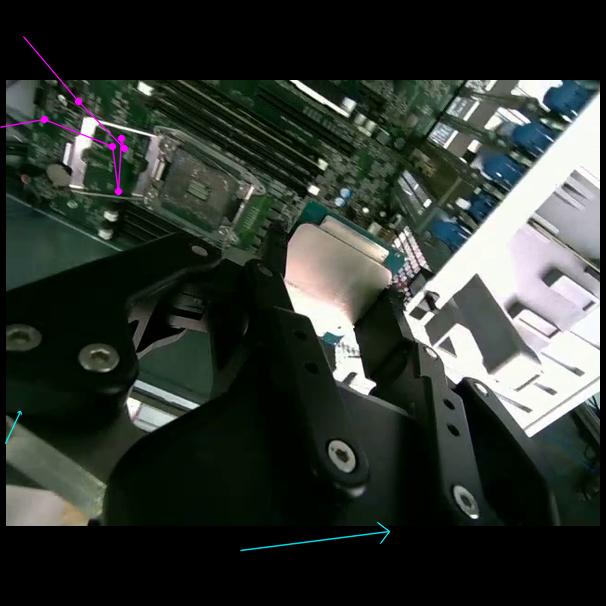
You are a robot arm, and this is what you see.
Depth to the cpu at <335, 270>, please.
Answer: 0.142 m
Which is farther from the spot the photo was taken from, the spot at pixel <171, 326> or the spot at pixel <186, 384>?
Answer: the spot at pixel <186, 384>
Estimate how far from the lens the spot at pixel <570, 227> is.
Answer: 0.342 m
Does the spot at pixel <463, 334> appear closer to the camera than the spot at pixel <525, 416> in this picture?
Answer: yes
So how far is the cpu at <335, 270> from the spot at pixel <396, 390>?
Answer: 0.052 m
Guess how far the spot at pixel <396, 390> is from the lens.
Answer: 0.109 m
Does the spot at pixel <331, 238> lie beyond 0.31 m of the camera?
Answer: no
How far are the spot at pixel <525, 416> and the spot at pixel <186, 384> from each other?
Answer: 0.458 m
